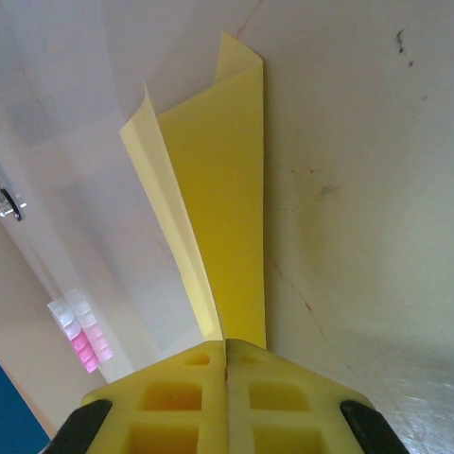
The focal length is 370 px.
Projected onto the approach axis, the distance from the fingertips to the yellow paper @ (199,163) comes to 2.3 cm.
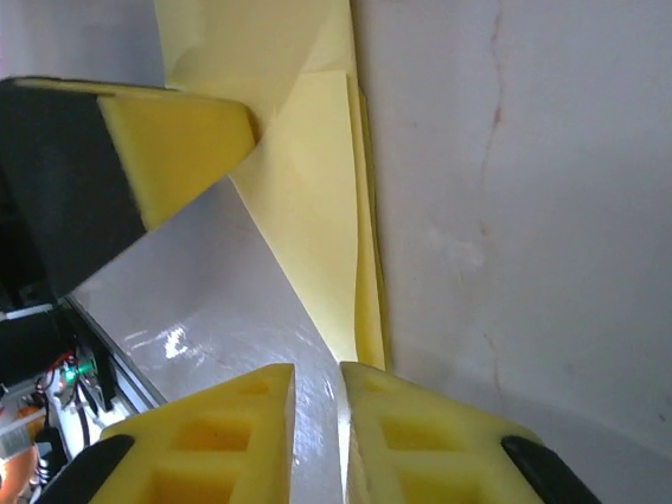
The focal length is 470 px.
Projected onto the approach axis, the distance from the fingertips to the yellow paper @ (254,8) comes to 7.3 cm.
